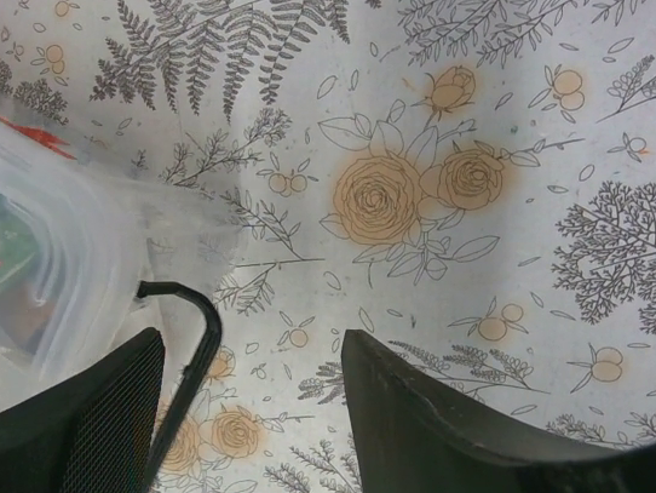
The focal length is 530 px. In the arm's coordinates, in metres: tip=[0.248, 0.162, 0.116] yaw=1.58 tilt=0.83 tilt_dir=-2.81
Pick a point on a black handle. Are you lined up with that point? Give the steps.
Black handle: pixel (180, 294)
Spot straight below the gripper: (332, 293)
Offset right in the image ≈ -0.073 m
Offset up in the image ≈ -0.001 m
Image right, in the arm's axes = (cos(yaw), sin(yaw)) = (cos(1.58), sin(1.58)) = (-0.009, 1.000)
Image up, in the arm's axes = (-sin(yaw), cos(yaw)) = (-1.000, -0.009)
Move = offset right × image right + offset up × image up = -0.073 × (-0.009, 1.000) + (-0.001) × (-1.000, -0.009) = (0.002, -0.073) m
Target = tip + move = (0.248, 0.162) + (0.002, -0.073) = (0.250, 0.089) m
Length of the move = √(0.002² + (-0.073)²) = 0.073 m
Lined up (within 0.02 m)? 0.073 ≥ 0.02, so no
